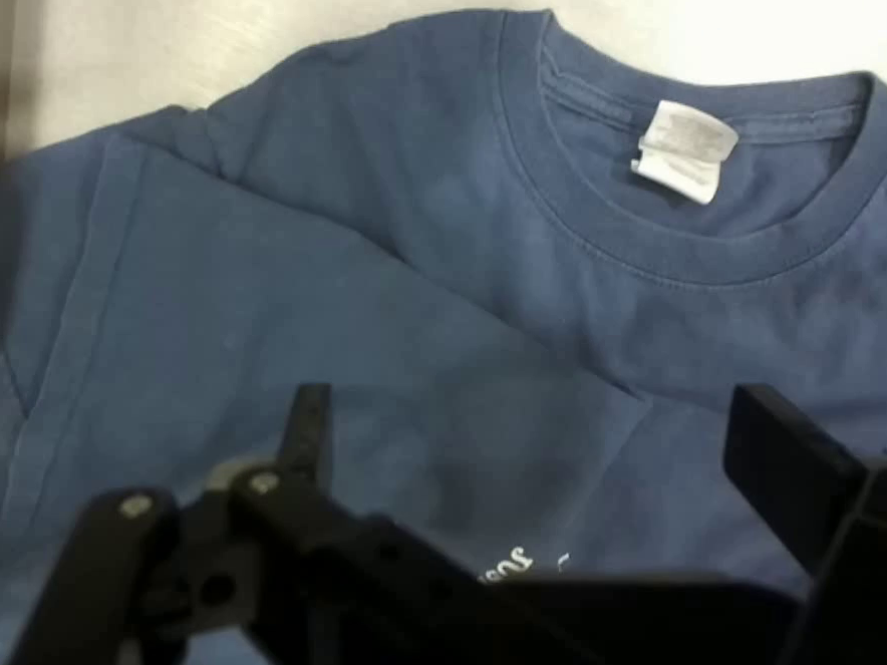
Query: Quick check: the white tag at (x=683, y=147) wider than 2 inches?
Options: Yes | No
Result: No
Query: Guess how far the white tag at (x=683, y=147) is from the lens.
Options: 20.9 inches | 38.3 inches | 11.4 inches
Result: 11.4 inches
